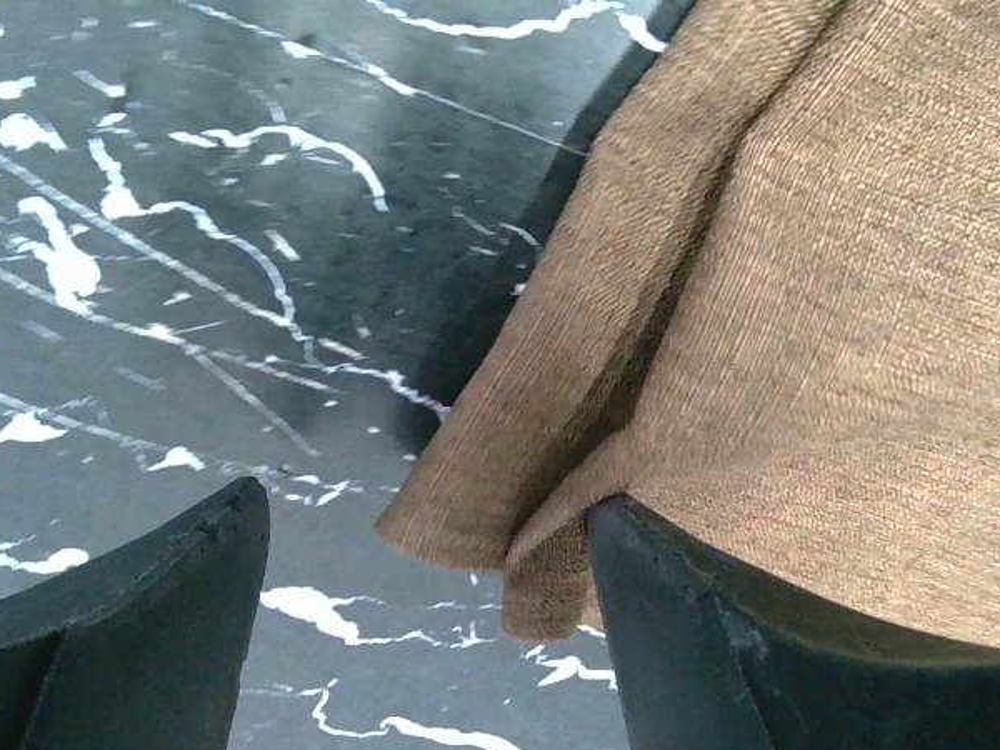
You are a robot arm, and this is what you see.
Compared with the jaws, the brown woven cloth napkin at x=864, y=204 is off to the right.
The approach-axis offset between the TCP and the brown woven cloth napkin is 2.3cm.
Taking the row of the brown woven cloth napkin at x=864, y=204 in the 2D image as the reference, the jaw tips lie below it.
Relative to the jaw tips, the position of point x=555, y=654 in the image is lower.
